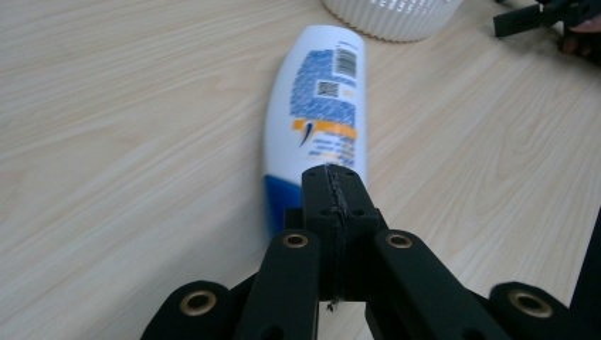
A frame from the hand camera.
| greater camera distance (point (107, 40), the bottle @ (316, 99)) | point (107, 40) |
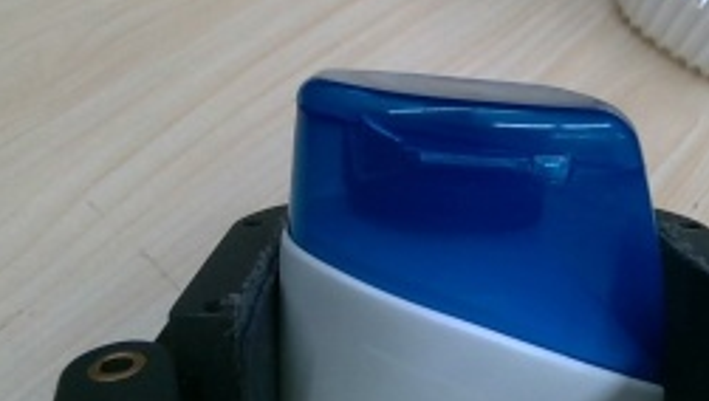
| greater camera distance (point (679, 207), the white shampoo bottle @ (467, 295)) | point (679, 207) |
